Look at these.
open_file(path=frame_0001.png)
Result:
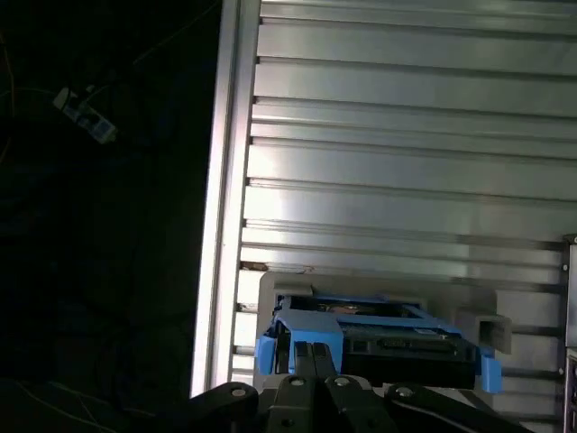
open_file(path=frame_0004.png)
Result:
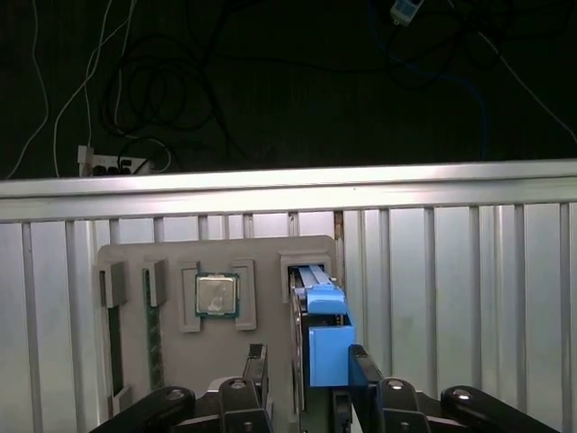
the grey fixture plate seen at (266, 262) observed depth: 0.305 m
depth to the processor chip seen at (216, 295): 0.295 m
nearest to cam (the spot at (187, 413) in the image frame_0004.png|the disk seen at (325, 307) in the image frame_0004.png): the spot at (187, 413) in the image frame_0004.png
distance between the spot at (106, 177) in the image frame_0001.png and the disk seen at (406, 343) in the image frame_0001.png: 1.216 m
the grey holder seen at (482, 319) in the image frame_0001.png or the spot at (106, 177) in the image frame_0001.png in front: the grey holder seen at (482, 319) in the image frame_0001.png
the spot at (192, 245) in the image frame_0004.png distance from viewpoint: 0.308 m
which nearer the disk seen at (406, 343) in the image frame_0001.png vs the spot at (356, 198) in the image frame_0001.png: the disk seen at (406, 343) in the image frame_0001.png
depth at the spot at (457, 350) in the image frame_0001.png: 0.180 m
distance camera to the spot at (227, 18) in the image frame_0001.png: 0.346 m
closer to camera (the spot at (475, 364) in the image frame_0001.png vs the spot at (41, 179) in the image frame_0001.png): the spot at (475, 364) in the image frame_0001.png
